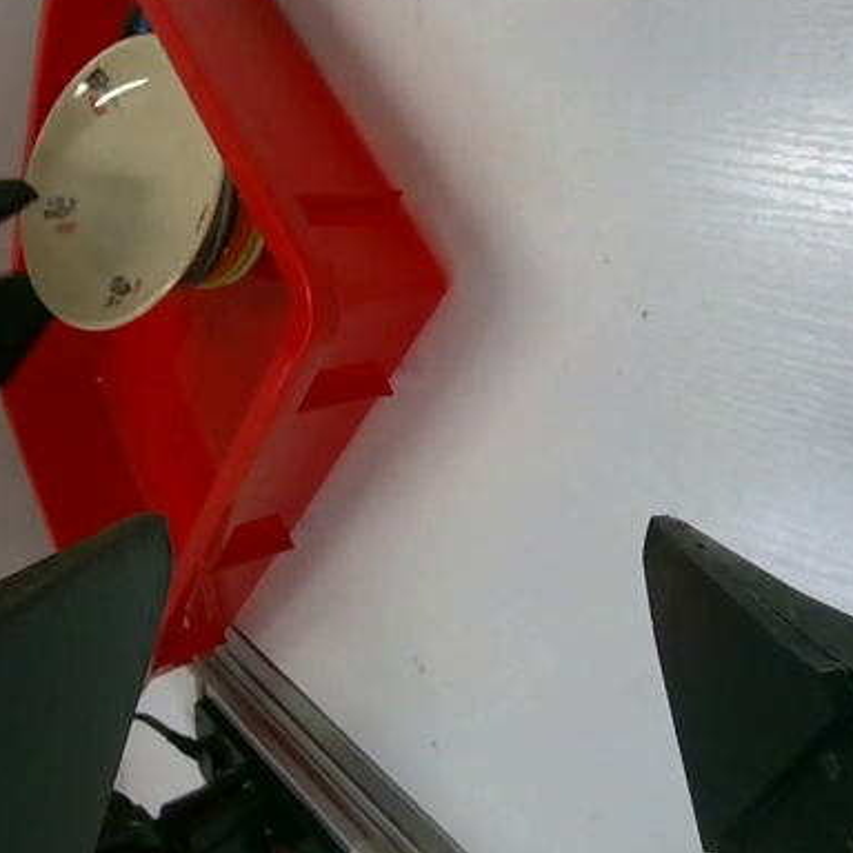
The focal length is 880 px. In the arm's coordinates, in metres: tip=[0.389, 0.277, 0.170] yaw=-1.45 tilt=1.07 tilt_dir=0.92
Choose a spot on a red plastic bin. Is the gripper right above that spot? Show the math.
Red plastic bin: pixel (212, 412)
Spot straight below the gripper: (851, 423)
Offset right in the picture: about -0.404 m
Offset up in the picture: about -0.061 m
Picture right, in the arm's axes = (cos(yaw), sin(yaw)) = (cos(-1.45), sin(-1.45)) = (0.121, -0.993)
Picture up, in the arm's axes = (-sin(yaw), cos(yaw)) = (0.993, 0.121)
Move = offset right * picture right + offset up * picture up = -0.404 * (0.121, -0.993) + (-0.061) * (0.993, 0.121) = (-0.109, 0.394) m
Target = tip + move = (0.389, 0.277) + (-0.109, 0.394) = (0.280, 0.671) m
Length of the move = sqrt((-0.109)^2 + 0.394^2) = 0.409 m
Lined up (within 0.02 m)? 0.409 >= 0.02, so no
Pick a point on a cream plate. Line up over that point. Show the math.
Cream plate: pixel (123, 167)
Spot straight below the gripper: (851, 423)
Offset right in the picture: about -0.357 m
Offset up in the picture: about 0.085 m
Picture right, in the arm's axes = (cos(yaw), sin(yaw)) = (cos(-1.45), sin(-1.45)) = (0.121, -0.993)
Picture up, in the arm's axes = (-sin(yaw), cos(yaw)) = (0.993, 0.121)
Move = offset right * picture right + offset up * picture up = -0.357 * (0.121, -0.993) + 0.085 * (0.993, 0.121) = (0.041, 0.365) m
Target = tip + move = (0.389, 0.277) + (0.041, 0.365) = (0.430, 0.642) m
Length of the move = sqrt(0.041^2 + 0.365^2) = 0.367 m
Lined up before the move (within 0.02 m)? 0.367 >= 0.02, so no
